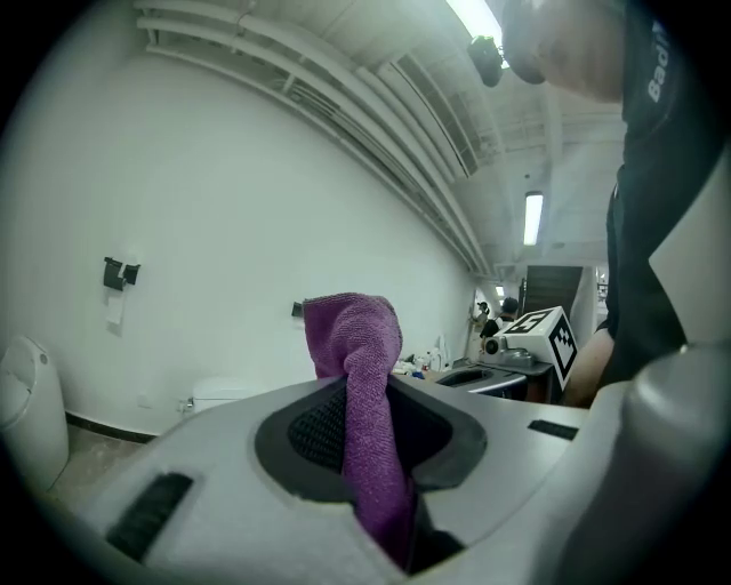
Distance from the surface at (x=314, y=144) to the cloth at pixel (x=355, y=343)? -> 162.4 centimetres
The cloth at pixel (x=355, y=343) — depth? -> 10.7 centimetres
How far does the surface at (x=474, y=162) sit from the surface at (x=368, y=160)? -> 101.8 centimetres
